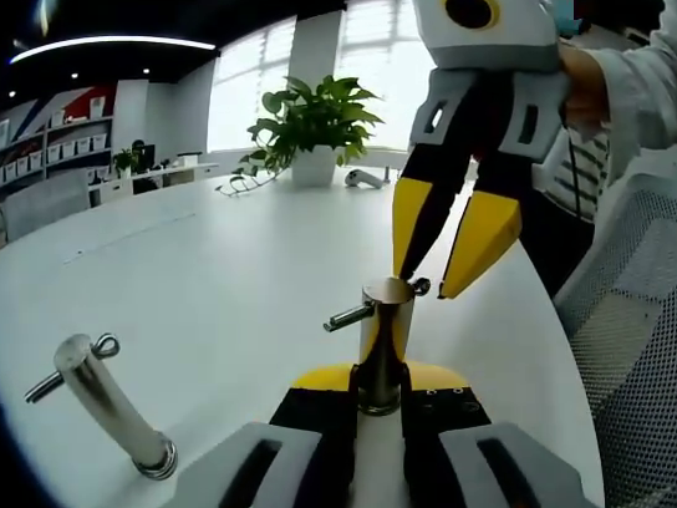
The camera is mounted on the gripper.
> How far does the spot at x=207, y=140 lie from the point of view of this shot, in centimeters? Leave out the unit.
358.2
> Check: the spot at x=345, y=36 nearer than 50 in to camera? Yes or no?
No
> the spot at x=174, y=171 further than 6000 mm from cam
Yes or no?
No
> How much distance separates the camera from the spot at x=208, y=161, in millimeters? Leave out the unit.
3626
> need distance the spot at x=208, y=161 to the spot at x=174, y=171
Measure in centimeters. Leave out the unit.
107.5
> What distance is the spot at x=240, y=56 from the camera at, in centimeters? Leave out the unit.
290.4
